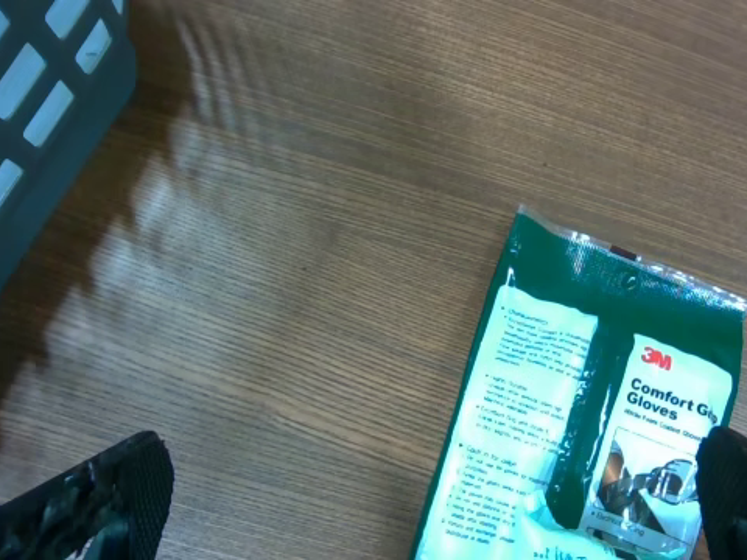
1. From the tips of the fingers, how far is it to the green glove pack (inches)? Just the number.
6.5
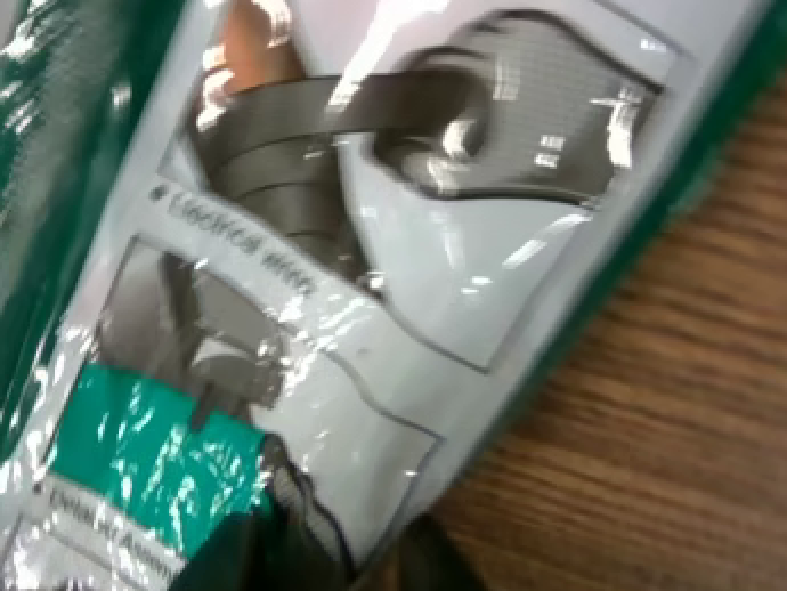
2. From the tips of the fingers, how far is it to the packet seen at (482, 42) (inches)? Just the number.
2.6
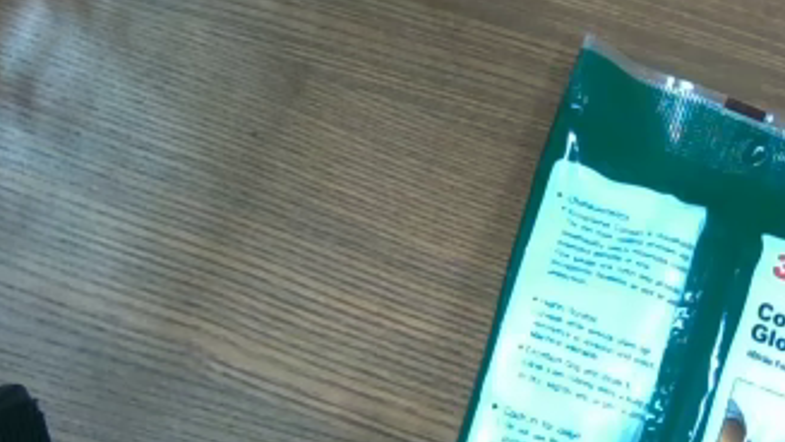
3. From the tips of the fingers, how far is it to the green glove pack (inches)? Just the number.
6.5
